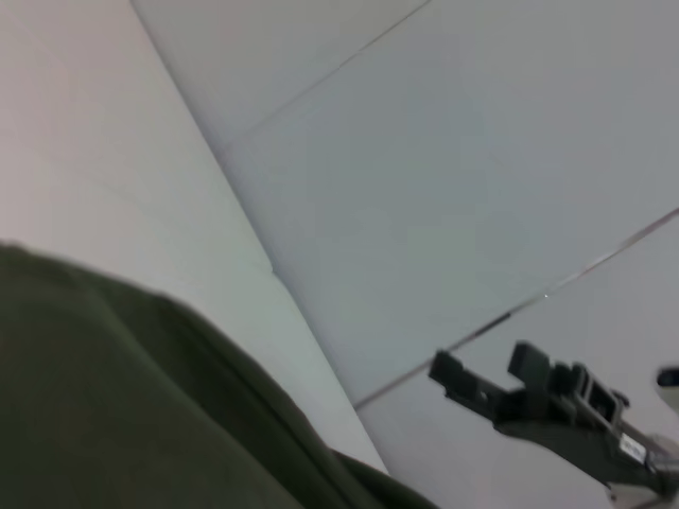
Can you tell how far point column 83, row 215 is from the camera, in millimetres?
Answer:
405 millimetres
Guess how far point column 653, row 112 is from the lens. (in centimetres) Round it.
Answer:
68 centimetres
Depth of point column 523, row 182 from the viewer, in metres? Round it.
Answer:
0.71 metres
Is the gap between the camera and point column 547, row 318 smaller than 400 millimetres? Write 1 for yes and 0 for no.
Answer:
0
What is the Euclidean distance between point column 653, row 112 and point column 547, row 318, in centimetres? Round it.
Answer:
24 centimetres
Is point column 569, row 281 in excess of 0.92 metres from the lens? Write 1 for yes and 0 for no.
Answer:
0
